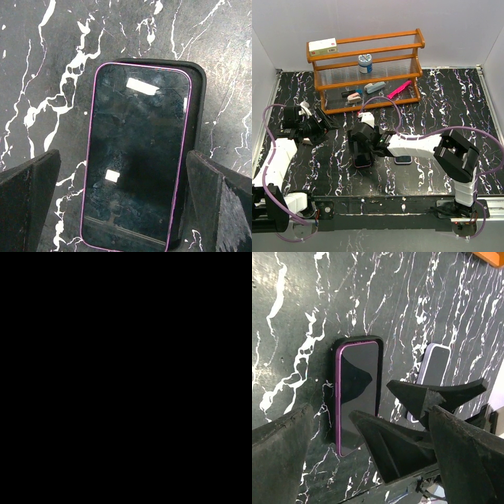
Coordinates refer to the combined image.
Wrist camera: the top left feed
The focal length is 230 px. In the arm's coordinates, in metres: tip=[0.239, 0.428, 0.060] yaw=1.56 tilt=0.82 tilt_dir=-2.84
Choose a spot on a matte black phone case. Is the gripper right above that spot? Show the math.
Matte black phone case: pixel (198, 100)
Going straight down, the gripper lands at: (132, 149)
Error right in the picture ≈ 0.046 m
Error up in the picture ≈ 0.035 m
Picture right, in the arm's axes = (cos(yaw), sin(yaw)) = (cos(1.56), sin(1.56)) = (0.011, 1.000)
Picture up, in the arm's axes = (-sin(yaw), cos(yaw)) = (-1.000, 0.011)
Move = error right * picture right + error up * picture up = 0.046 * (0.011, 1.000) + 0.035 * (-1.000, 0.011) = (-0.034, 0.046) m
Target = tip + move = (0.239, 0.428) + (-0.034, 0.046) = (0.205, 0.474) m
Distance to move = sqrt((-0.034)^2 + 0.046^2) = 0.057 m
Lined up (within 0.02 m)? 0.057 >= 0.02, so no
